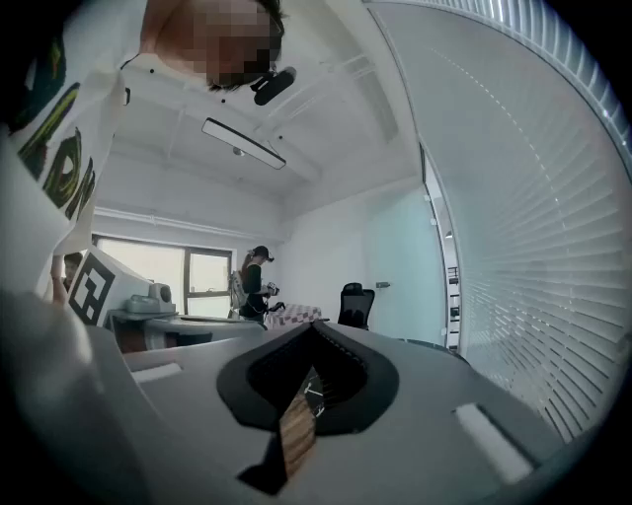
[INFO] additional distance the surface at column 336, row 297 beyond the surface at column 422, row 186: 0.65 m
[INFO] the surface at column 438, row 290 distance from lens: 1.54 m
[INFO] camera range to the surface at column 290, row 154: 2.44 m
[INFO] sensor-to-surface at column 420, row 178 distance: 1.81 m
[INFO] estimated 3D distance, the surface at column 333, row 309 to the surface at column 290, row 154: 2.86 m
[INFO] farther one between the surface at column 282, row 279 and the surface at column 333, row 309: the surface at column 282, row 279
